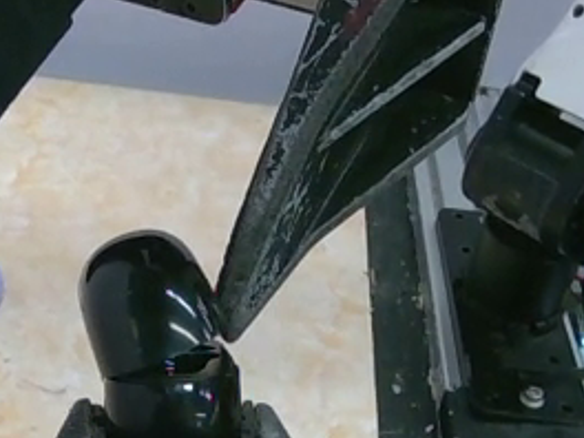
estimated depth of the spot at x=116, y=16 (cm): 78.4
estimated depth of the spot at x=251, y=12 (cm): 78.6
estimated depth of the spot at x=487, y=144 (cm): 50.2
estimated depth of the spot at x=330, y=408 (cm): 49.2
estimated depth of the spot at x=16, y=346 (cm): 48.9
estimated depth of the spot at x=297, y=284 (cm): 57.5
